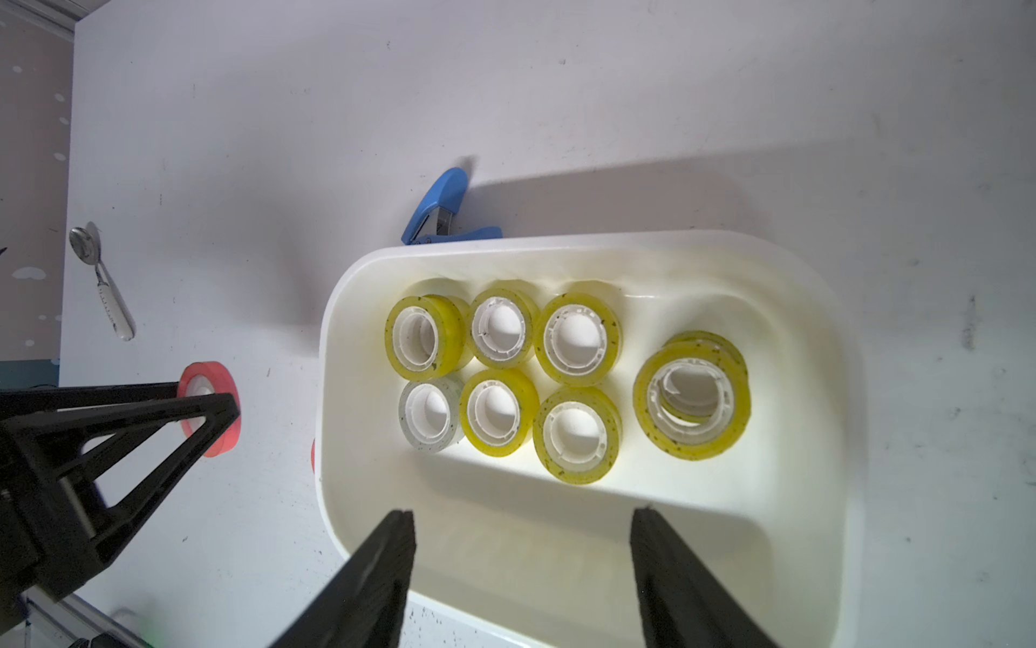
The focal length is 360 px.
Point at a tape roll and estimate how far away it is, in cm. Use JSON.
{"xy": [577, 428], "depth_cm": 21.9}
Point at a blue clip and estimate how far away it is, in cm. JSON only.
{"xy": [429, 223], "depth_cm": 24.2}
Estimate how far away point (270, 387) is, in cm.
32.2
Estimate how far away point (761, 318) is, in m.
0.185
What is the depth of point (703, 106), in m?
0.197
